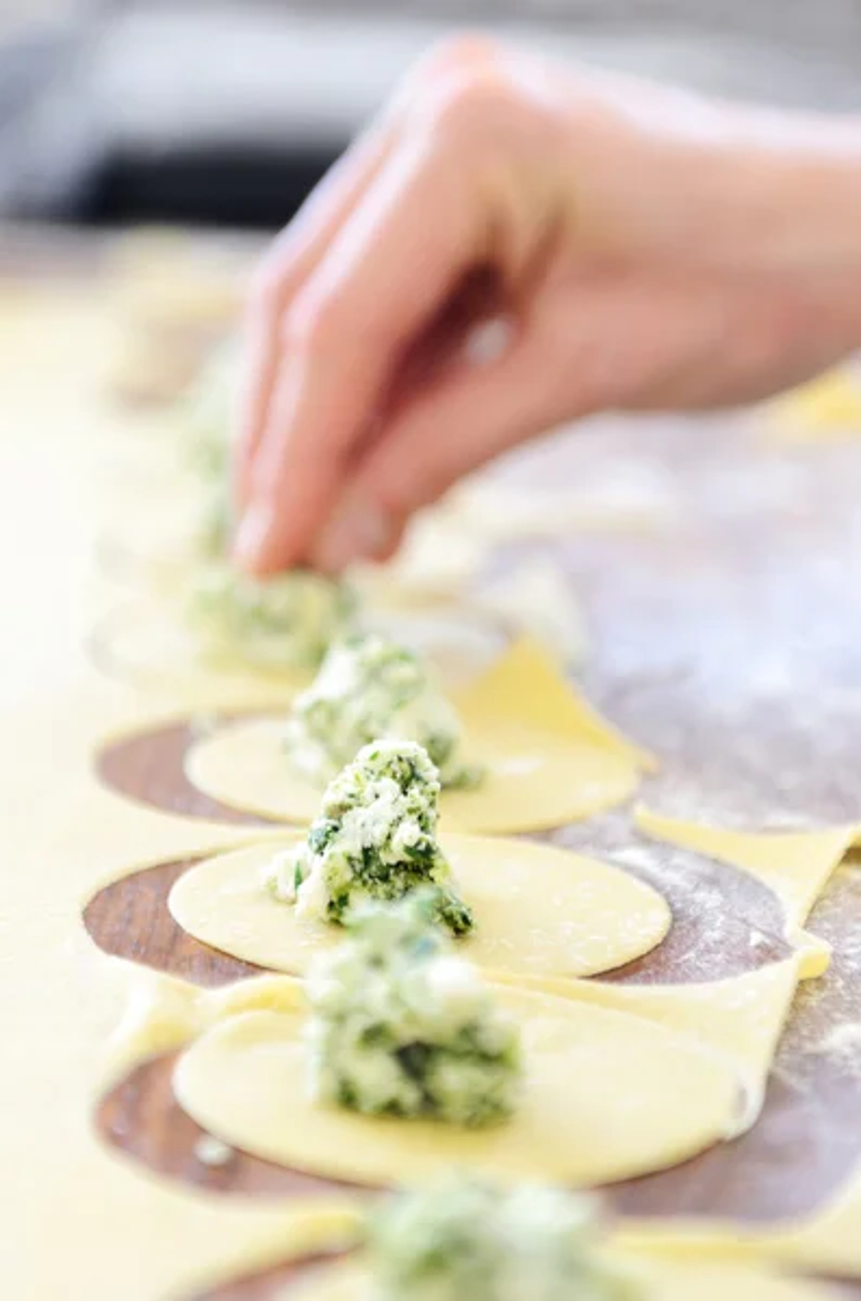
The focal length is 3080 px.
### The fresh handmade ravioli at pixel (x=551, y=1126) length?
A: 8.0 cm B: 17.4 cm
A: 8.0 cm

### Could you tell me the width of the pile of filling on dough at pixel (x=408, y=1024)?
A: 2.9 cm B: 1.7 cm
A: 2.9 cm

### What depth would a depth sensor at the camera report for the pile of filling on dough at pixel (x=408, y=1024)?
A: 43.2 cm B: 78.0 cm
A: 43.2 cm

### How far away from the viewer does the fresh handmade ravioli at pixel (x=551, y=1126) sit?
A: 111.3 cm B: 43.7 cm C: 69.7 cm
B: 43.7 cm

